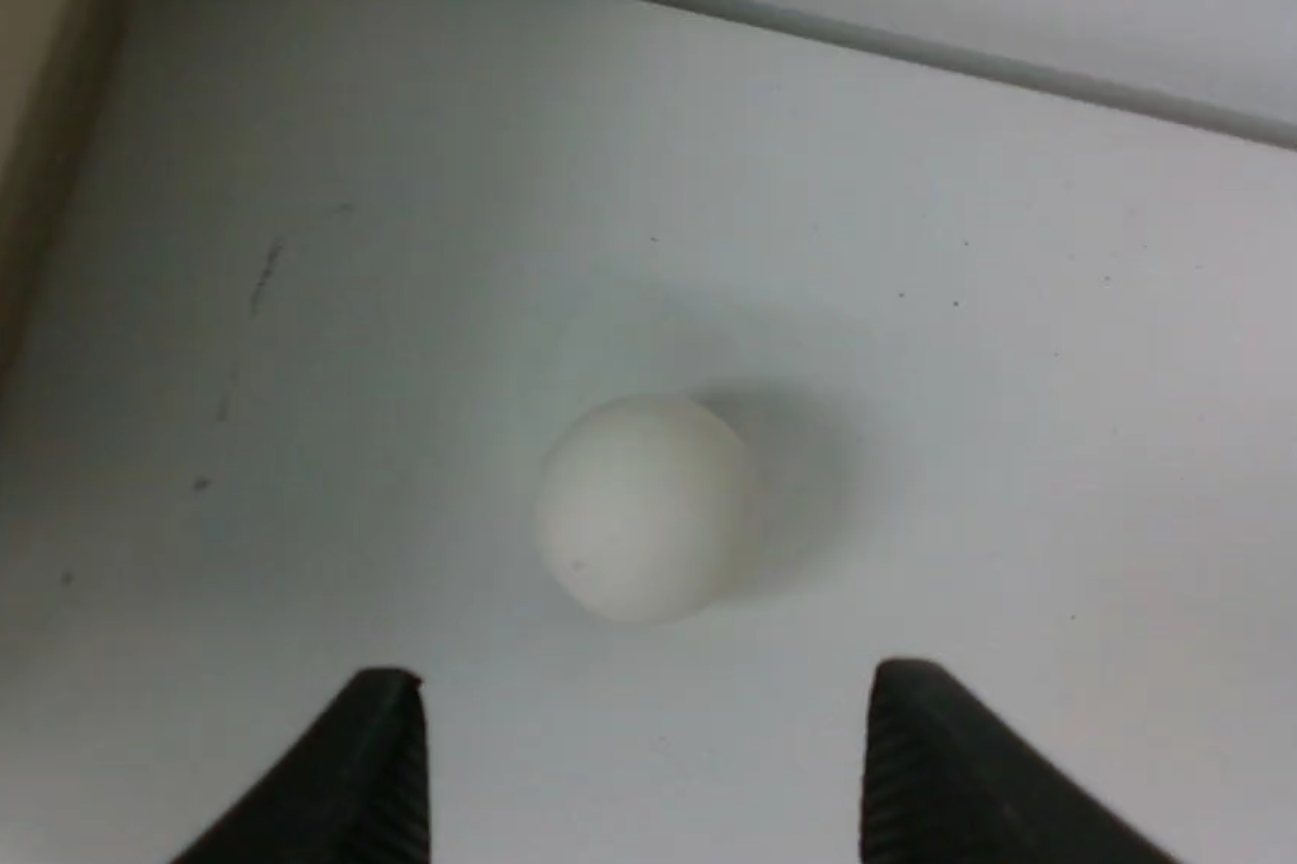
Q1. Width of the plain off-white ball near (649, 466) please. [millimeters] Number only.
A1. 36

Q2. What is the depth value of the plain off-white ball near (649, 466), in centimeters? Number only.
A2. 22.0

